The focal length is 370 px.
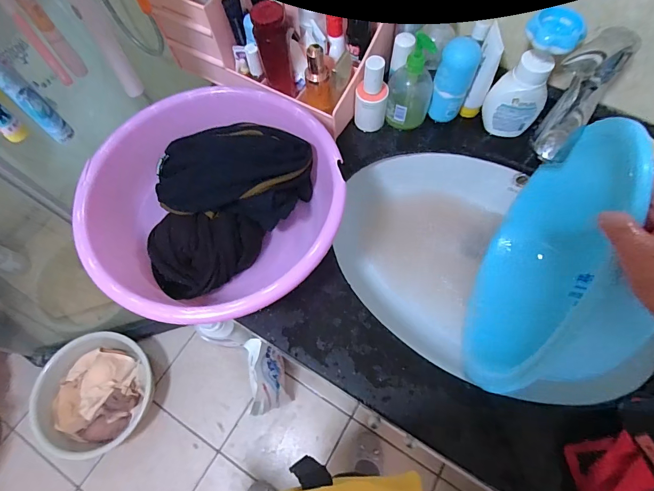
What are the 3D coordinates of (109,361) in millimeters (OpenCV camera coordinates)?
(-702, 372, 1204)

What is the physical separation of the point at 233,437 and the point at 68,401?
51.9cm

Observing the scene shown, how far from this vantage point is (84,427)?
3.750ft

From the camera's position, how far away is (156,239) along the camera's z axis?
49.4 cm

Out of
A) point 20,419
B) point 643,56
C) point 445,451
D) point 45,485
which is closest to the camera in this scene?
point 445,451

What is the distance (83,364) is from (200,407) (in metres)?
0.398

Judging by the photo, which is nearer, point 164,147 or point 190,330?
point 164,147

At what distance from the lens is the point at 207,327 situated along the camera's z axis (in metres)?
1.066

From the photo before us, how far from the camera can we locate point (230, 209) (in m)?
0.484

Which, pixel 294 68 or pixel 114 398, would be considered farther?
pixel 114 398

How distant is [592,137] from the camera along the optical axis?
0.457m

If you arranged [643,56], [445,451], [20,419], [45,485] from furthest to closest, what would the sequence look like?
1. [20,419]
2. [45,485]
3. [643,56]
4. [445,451]

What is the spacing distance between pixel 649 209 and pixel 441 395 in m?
0.292

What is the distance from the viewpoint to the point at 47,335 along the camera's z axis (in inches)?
49.60

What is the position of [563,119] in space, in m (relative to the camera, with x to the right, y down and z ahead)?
(0.298, -0.159, 0.470)

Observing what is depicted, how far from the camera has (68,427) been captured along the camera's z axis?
3.710ft

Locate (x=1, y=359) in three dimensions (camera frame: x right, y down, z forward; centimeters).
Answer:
(-106.6, 37.5, 122.3)

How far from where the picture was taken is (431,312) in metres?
0.605

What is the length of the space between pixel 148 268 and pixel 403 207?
43.4cm

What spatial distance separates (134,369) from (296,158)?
105.2 cm

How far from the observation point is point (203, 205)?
1.576 feet

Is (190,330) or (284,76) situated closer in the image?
(284,76)

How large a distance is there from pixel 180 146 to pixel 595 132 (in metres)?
0.536
